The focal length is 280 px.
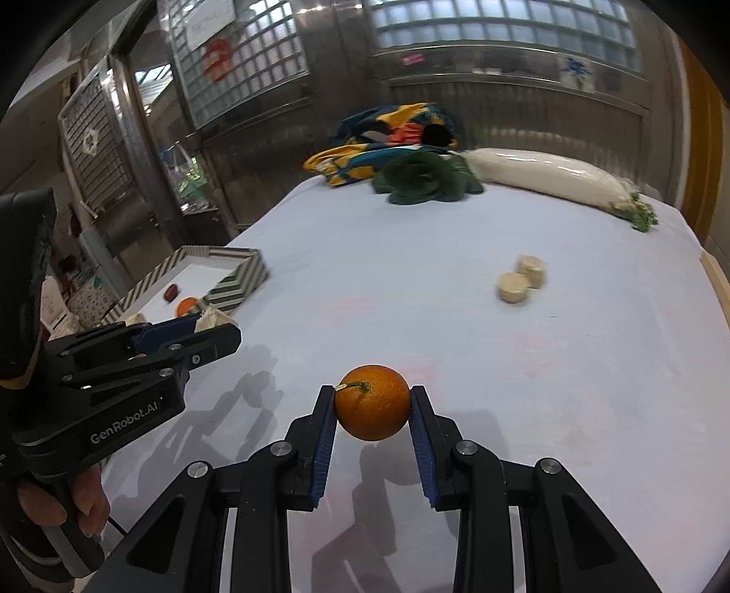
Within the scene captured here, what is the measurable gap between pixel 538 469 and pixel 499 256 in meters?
0.24

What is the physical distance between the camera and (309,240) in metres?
0.36

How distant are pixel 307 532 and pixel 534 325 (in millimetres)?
209

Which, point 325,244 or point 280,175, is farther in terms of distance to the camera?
point 280,175

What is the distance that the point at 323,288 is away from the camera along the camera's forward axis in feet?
0.89

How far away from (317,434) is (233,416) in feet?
0.43

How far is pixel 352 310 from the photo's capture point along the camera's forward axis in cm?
24.0

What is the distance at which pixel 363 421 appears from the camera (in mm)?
105

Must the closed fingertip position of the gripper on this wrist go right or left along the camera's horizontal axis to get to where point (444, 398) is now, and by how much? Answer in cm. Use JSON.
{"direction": "right", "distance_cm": 4.7}

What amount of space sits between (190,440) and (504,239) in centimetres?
35.6

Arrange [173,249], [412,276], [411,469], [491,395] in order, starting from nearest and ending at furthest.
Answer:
[411,469] → [491,395] → [412,276] → [173,249]

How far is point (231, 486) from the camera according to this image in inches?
2.53

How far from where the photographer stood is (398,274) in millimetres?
263

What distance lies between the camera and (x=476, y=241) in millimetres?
282

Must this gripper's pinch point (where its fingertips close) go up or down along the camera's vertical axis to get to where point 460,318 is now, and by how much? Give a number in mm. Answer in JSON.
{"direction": "up", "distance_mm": 41}

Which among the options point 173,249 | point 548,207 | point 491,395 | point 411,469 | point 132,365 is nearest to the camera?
point 132,365

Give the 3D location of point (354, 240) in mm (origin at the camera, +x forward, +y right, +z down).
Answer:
(331, -15, -102)

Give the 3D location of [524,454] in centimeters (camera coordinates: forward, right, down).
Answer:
(12.8, 8.8, 7.3)

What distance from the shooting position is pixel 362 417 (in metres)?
0.10

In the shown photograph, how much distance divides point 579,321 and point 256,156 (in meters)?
1.04

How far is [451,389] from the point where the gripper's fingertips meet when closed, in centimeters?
6.6

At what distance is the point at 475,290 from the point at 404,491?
169mm

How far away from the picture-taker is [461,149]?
1.720ft

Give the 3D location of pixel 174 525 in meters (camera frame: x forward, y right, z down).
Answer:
(0.046, -0.050, 0.053)

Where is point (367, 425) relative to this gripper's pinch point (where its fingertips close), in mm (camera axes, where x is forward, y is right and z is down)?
(-24, -1, 3)

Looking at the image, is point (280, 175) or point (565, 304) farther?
point (280, 175)
